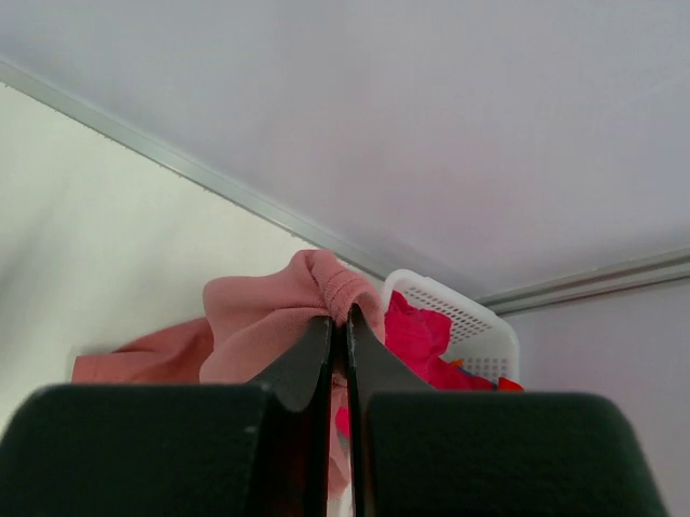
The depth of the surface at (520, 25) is 29.8 centimetres.
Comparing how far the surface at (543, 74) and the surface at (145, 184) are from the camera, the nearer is the surface at (543, 74).
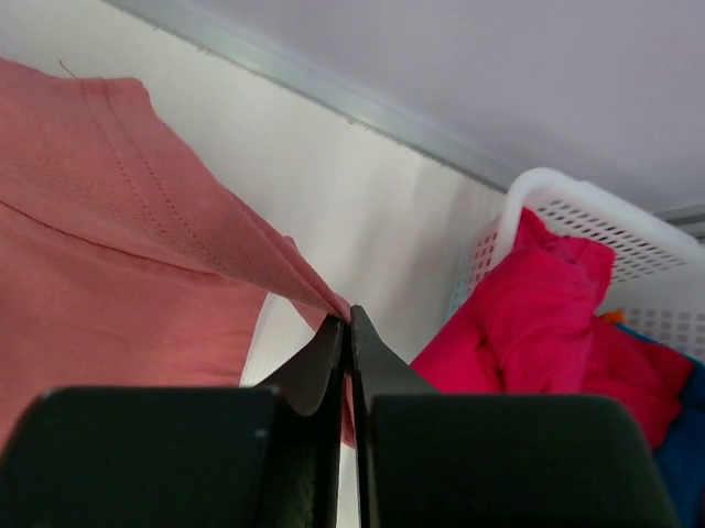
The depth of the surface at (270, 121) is 34.7 centimetres.
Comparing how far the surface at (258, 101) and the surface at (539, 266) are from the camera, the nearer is the surface at (539, 266).
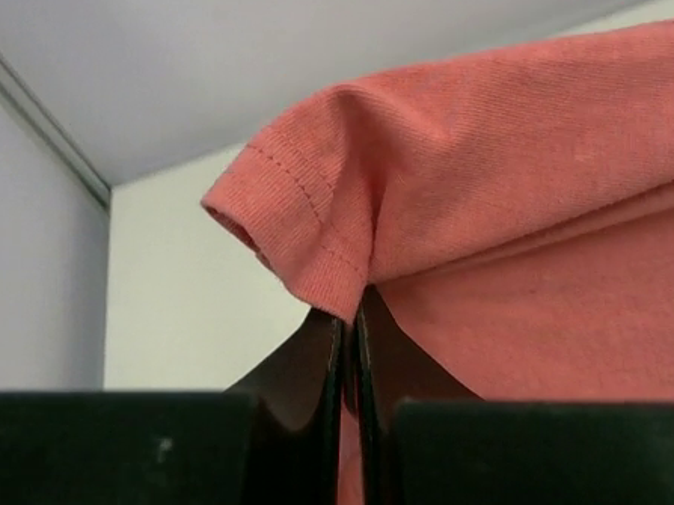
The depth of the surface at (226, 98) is 76.3 centimetres.
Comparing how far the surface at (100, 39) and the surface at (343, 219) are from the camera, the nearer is the surface at (343, 219).
